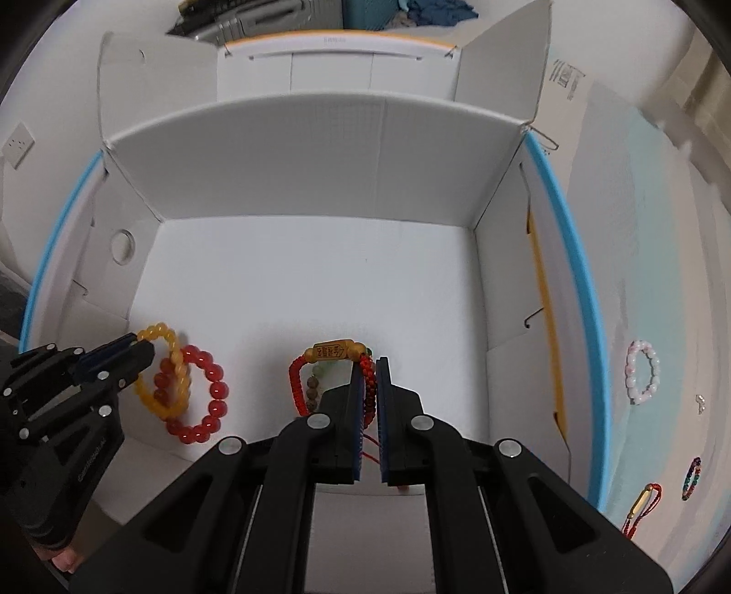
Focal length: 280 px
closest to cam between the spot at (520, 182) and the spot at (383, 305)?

spot at (520, 182)

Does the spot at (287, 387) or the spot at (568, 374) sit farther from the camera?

spot at (287, 387)

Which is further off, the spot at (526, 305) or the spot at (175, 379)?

spot at (175, 379)

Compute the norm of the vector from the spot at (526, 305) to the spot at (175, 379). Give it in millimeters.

257

